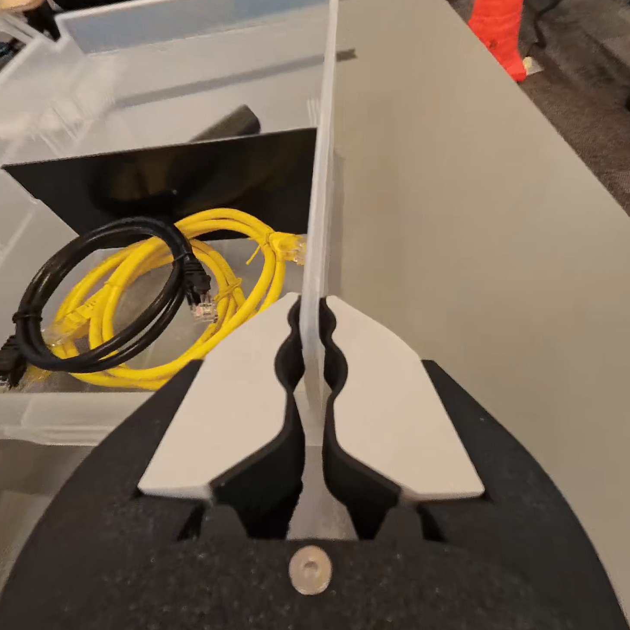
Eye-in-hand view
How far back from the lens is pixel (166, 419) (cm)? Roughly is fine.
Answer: 8
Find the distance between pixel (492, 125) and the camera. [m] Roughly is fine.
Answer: 0.31
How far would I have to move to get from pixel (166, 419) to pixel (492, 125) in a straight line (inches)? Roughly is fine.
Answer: 14
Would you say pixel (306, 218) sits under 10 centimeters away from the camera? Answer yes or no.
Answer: no
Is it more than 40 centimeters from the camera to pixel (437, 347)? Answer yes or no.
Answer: no
